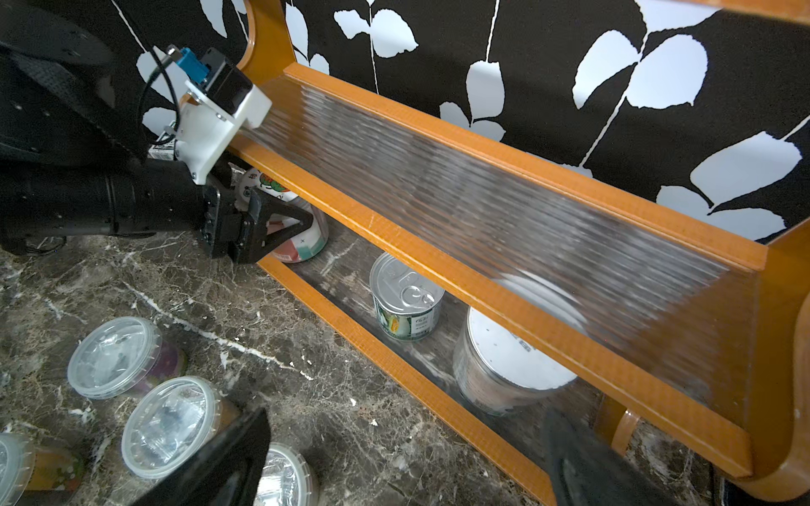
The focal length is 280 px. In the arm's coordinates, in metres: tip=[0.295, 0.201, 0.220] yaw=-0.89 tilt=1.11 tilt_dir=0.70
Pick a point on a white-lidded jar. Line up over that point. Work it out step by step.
White-lidded jar: at (184, 412)
Spot straight below the gripper: (410, 464)
Error right in the picture: about -0.189 m
Error up in the picture: about 0.029 m
Picture right, in the arm's axes = (cos(yaw), sin(yaw)) = (cos(-0.89), sin(-0.89)) = (0.629, -0.777)
Picture up, in the arm's axes = (-sin(yaw), cos(yaw)) = (0.777, 0.629)
Move = error right * picture right + error up * picture up = -0.189 * (0.629, -0.777) + 0.029 * (0.777, 0.629) = (-0.096, 0.165) m
Target = tip + move = (0.295, 0.201) + (-0.096, 0.165) = (0.199, 0.366) m
Distance to move = sqrt((-0.096)^2 + 0.165^2) = 0.191 m
Lined up before the move (within 0.02 m)? 0.191 >= 0.02, so no
